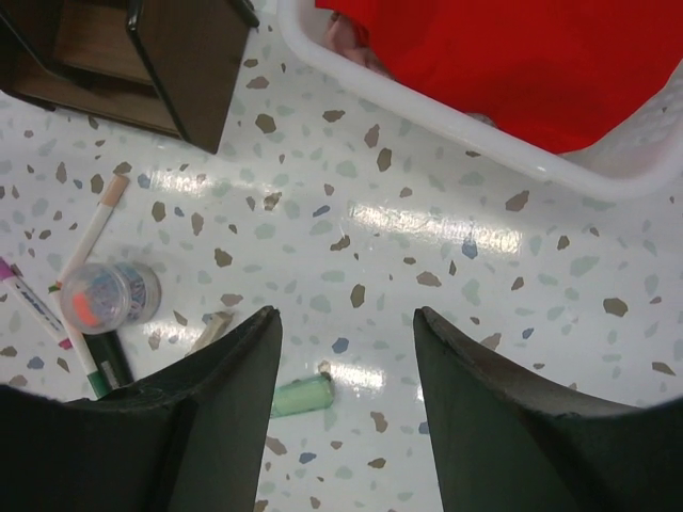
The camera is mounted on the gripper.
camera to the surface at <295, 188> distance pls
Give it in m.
~0.373 m
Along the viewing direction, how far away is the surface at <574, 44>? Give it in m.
~0.252 m
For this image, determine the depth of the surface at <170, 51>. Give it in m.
~0.285 m
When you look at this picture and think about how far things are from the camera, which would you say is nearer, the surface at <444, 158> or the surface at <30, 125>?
The surface at <444, 158>
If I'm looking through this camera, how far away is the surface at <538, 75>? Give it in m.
~0.267 m
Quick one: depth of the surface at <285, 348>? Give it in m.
~0.373 m
